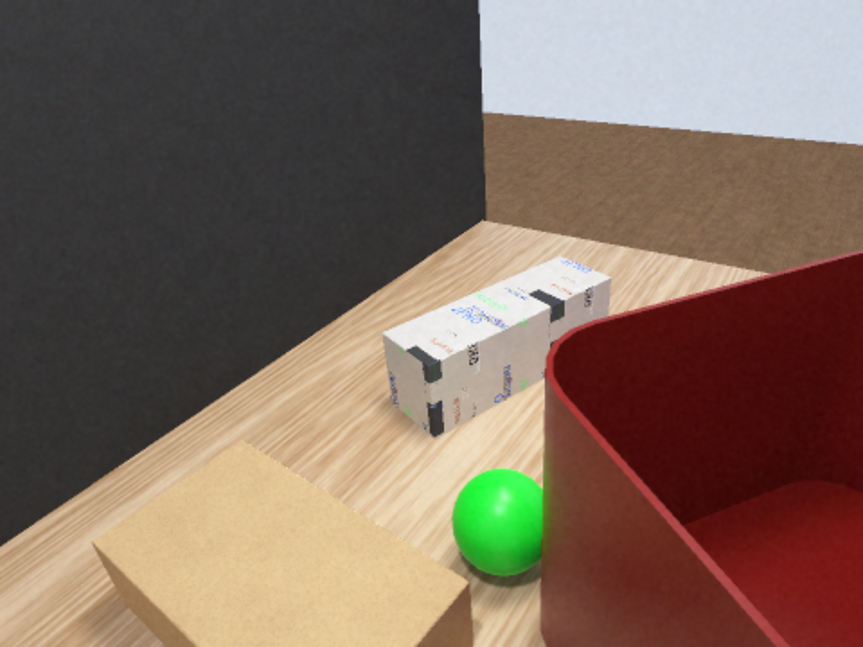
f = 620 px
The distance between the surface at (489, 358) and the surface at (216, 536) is 25 centimeters.
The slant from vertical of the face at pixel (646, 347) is 0 deg.
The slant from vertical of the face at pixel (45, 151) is 0 deg.
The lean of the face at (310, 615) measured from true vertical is 90 deg.
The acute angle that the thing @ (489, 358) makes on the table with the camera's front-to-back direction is 57 deg.
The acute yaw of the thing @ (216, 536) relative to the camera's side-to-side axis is 40 deg.
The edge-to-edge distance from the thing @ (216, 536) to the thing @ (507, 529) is 3 centimeters.
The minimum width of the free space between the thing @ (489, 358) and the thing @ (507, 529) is 10 centimeters.
